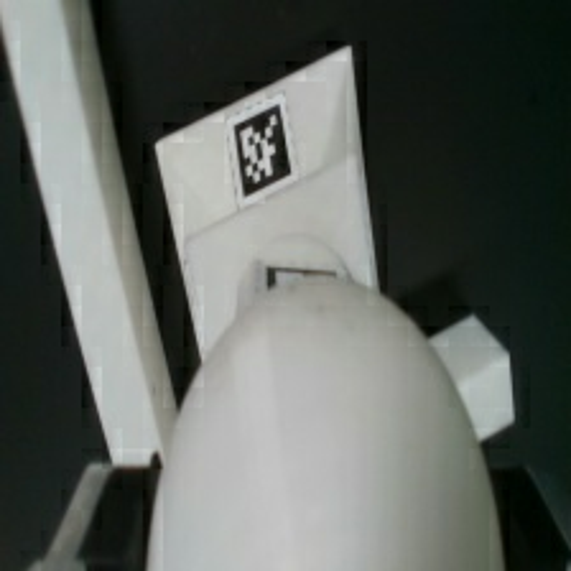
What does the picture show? A large, smooth, rounded white object fills the foreground, with a long white bar, a white panel bearing a black-and-white tag, and a small white block behind it on a dark background.
Depth reading at point <327, 115>, in cm? Roughly is fine. Tell me briefly. That's 18 cm.
Report the point-to-point distance between the long white rail at <85, 243> and point <26, 289>. (in cm) Roughly is fine. Tell me briefly. Just about 5 cm.
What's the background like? A plain, dark, nearly black surface
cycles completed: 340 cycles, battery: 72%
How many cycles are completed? 340 cycles
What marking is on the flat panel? It has a square black-and-white coded tag with a blocky pattern.
The long white rail at <85, 243> is less than 6 cm from camera, true? no
